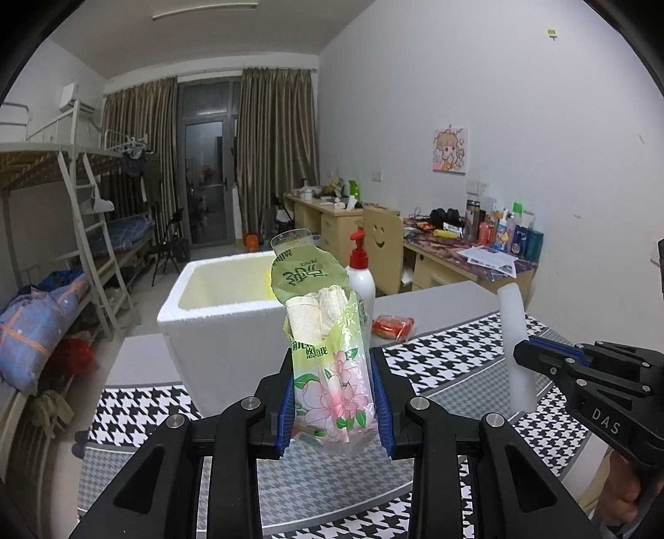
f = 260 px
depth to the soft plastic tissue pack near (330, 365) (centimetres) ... 10.1
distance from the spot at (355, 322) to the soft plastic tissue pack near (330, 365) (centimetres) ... 2.2
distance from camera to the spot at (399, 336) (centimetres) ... 43.9
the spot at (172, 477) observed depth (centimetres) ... 4.2
